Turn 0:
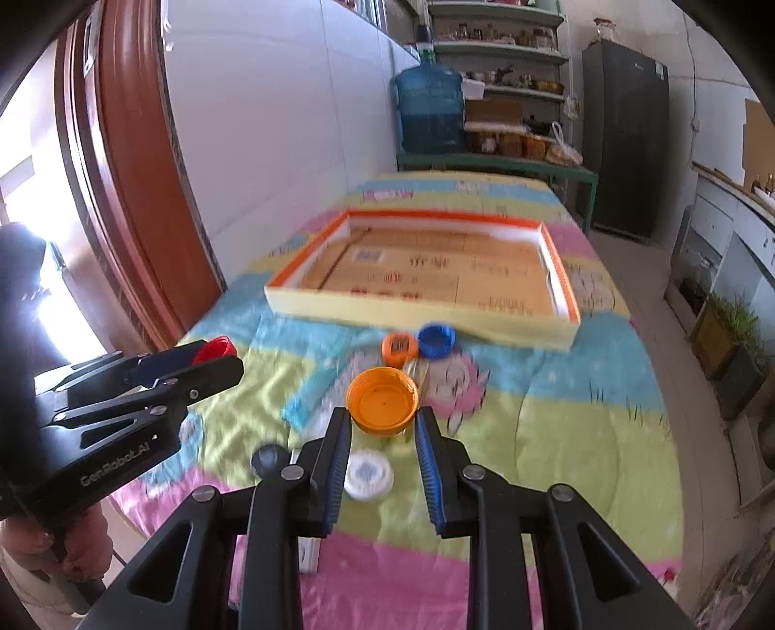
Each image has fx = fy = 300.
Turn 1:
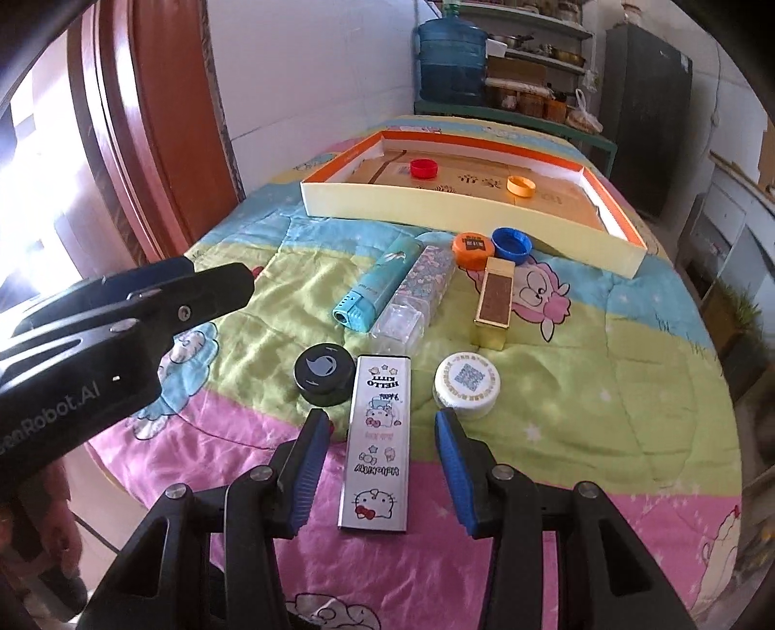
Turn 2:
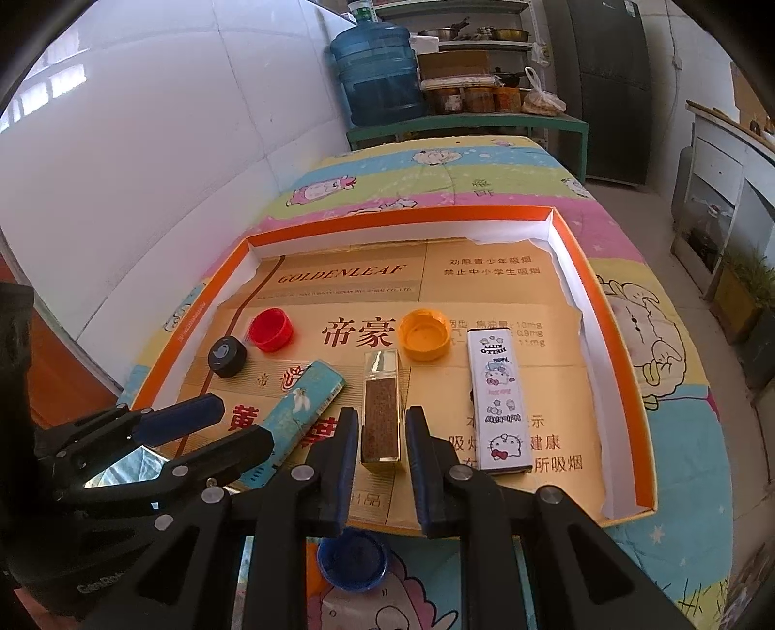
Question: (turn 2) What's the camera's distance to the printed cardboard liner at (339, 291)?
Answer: 22.3 centimeters.

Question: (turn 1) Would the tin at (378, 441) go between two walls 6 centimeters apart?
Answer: Yes.

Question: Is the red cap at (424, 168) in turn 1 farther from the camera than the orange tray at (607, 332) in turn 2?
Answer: Yes.

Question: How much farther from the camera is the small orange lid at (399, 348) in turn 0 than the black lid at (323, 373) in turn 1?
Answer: 10.4 centimeters.

